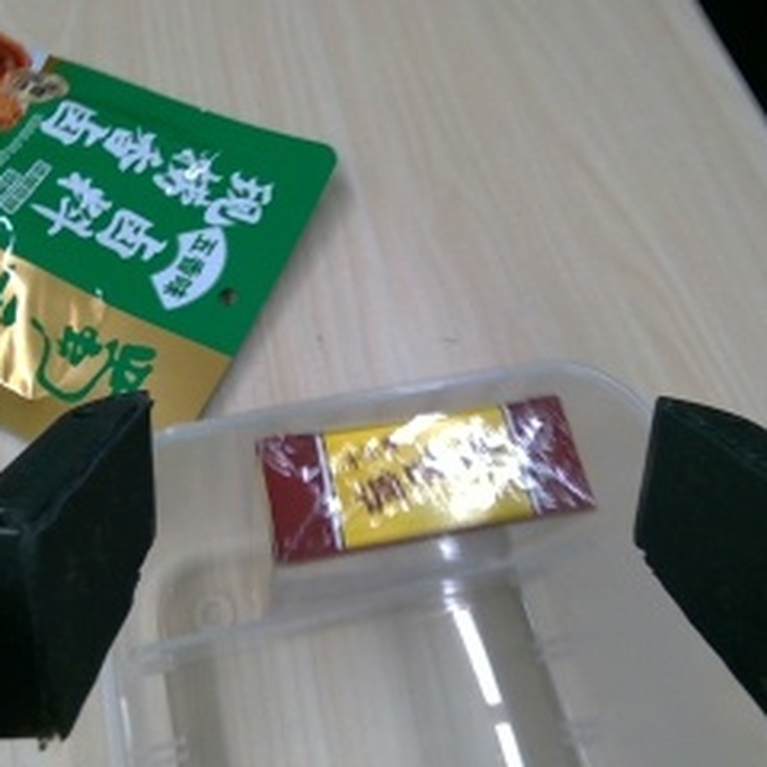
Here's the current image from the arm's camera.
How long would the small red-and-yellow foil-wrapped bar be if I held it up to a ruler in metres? I'd guess 0.056 m.
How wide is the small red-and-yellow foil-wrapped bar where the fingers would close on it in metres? Just about 0.021 m.
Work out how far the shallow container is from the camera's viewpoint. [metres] Roughly 0.182 m from the viewpoint.
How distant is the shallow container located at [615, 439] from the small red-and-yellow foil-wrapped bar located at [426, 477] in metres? About 0.083 m, straight-line.
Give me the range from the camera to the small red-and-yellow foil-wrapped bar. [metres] I'd say 0.123 m.
